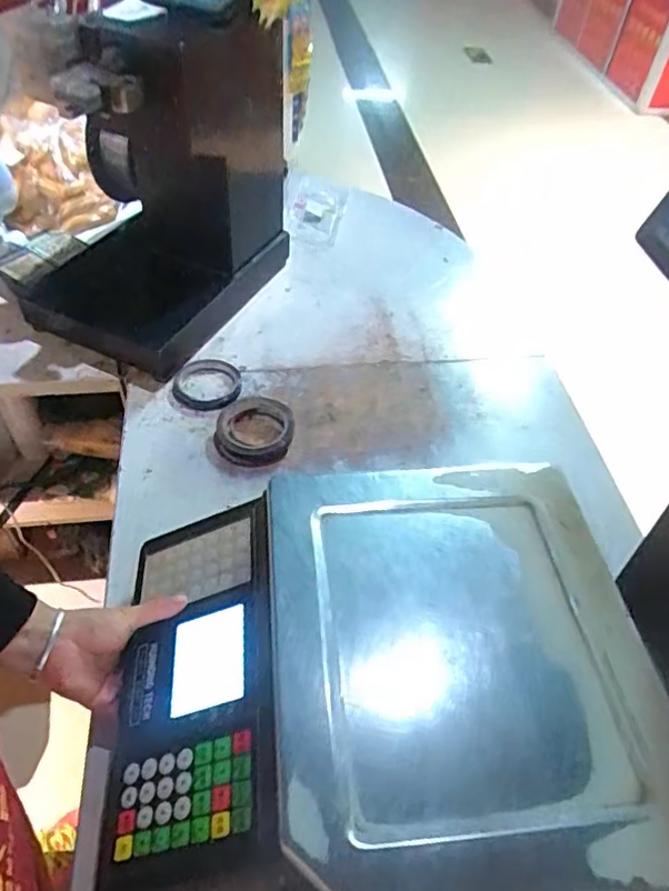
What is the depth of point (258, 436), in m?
0.80
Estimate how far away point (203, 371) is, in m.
0.87
